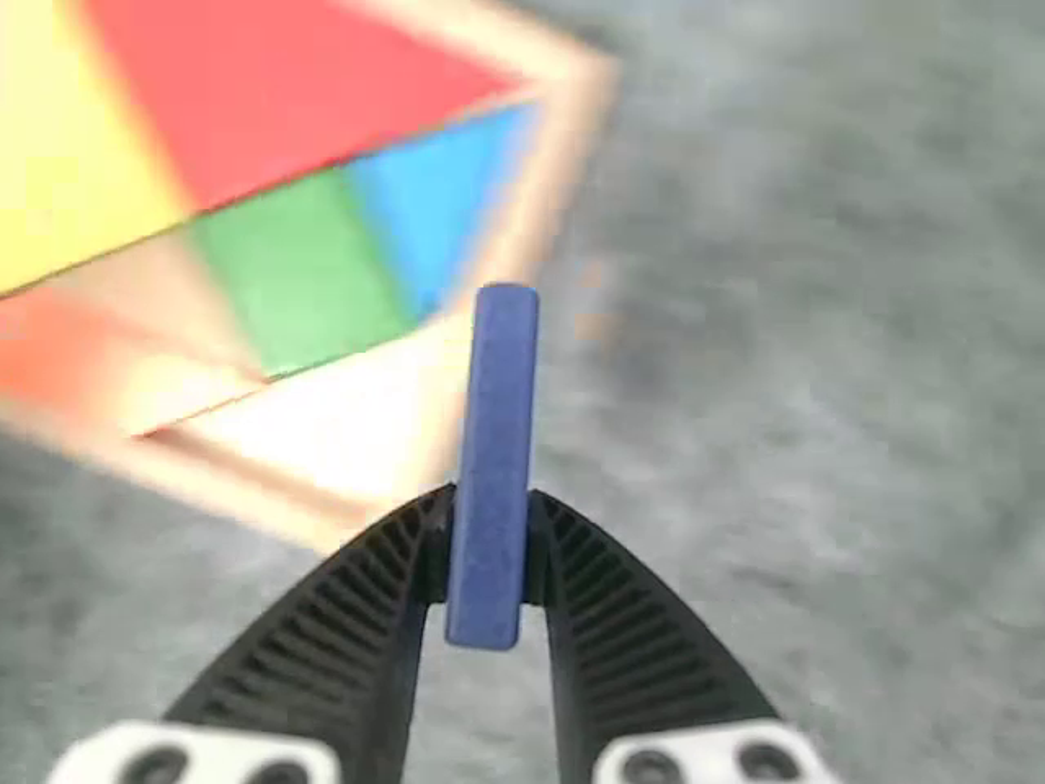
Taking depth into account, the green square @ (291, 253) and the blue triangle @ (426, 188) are 0.031 metres apart.
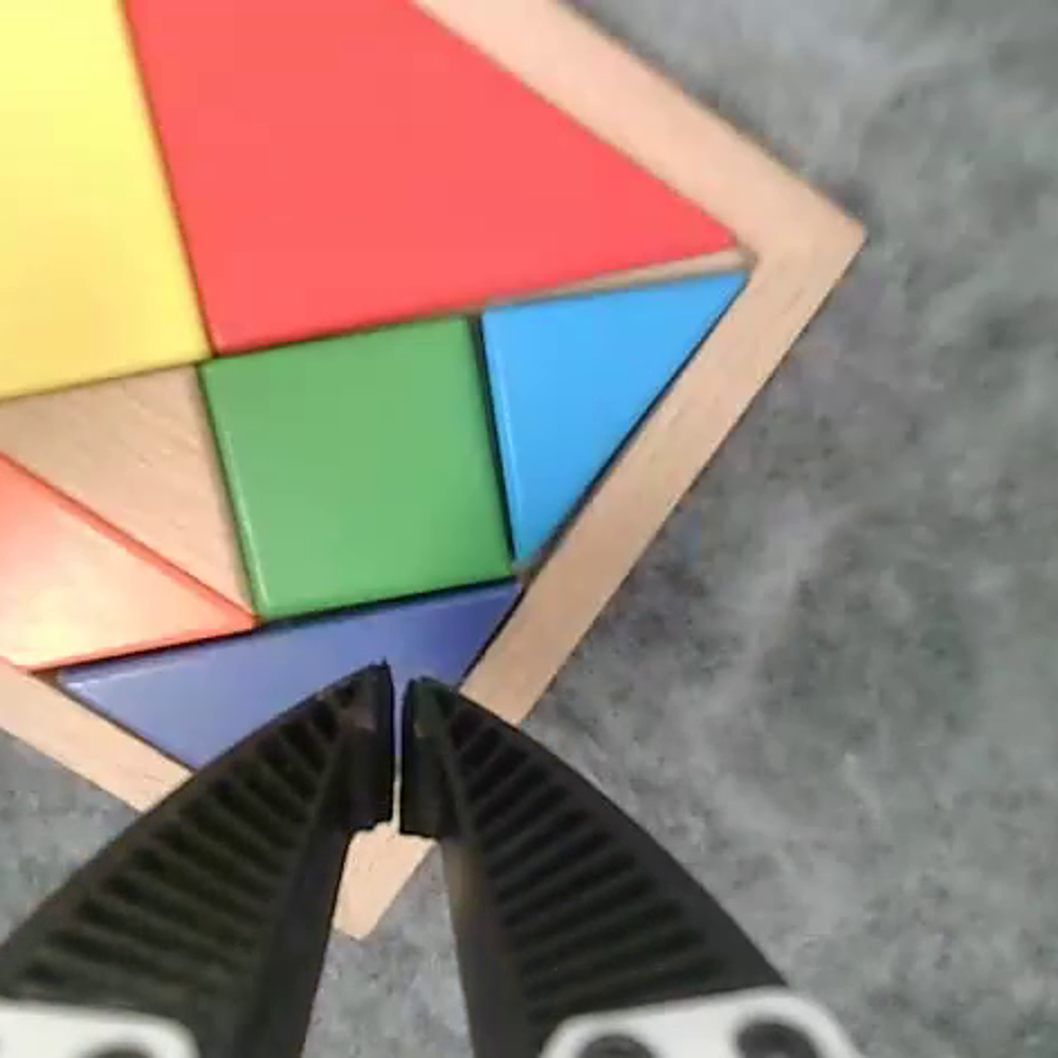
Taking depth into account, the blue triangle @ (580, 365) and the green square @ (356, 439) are 0.032 metres apart.
